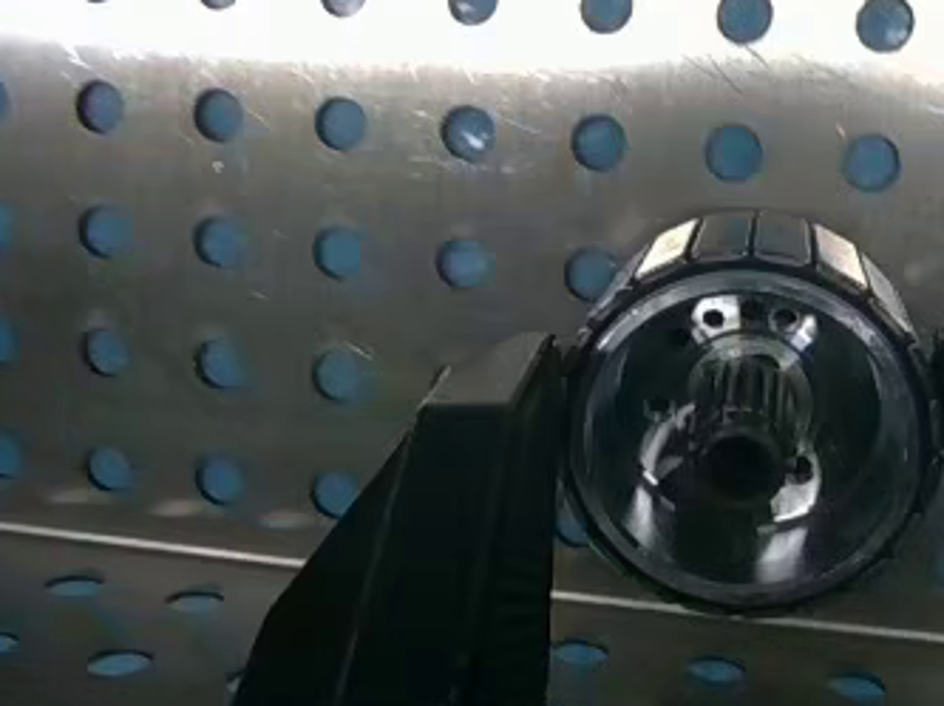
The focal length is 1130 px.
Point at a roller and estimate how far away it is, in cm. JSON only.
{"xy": [732, 404], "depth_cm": 9.8}
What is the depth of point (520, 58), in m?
0.14
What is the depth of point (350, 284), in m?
0.14
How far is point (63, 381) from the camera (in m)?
0.15
